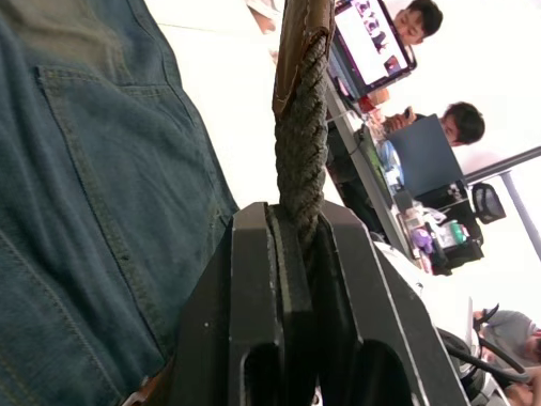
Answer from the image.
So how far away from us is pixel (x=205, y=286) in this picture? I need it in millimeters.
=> I'd estimate 66 millimeters.
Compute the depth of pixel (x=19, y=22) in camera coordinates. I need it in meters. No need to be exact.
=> Close to 0.28 meters.
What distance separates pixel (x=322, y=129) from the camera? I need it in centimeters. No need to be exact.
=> About 8 centimeters.
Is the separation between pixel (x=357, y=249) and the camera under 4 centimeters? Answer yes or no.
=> No.
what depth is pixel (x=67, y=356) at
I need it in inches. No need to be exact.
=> About 8 inches from the camera.
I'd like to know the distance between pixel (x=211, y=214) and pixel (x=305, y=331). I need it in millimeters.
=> I'd say 324 millimeters.
